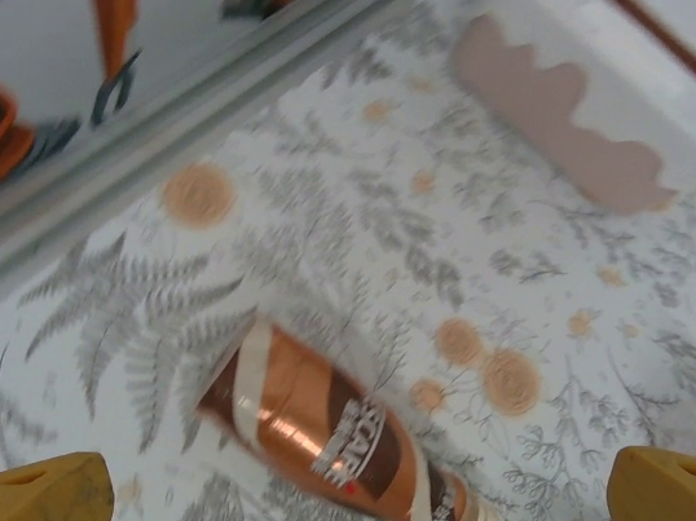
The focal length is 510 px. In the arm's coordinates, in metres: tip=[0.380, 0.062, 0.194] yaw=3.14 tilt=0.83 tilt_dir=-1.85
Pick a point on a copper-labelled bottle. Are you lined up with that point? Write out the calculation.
Copper-labelled bottle: pixel (329, 436)
Going straight down, the gripper lands at: (269, 472)
Error right in the picture ≈ 0.022 m
Error up in the picture ≈ 0.014 m
Picture right, in the arm's axes = (cos(yaw), sin(yaw)) = (cos(3.14), sin(3.14)) = (-1.000, 0.002)
Picture up, in the arm's axes = (-sin(yaw), cos(yaw)) = (-0.002, -1.000)
Move = error right × picture right + error up × picture up = 0.022 × (-1.000, 0.002) + 0.014 × (-0.002, -1.000) = (-0.022, -0.014) m
New position = tip + move = (0.380, 0.062) + (-0.022, -0.014) = (0.358, 0.048) m
Length of the move = √((-0.022)² + (-0.014)²) = 0.026 m
Lined up (within 0.02 m)? 0.026 ≥ 0.02, so no
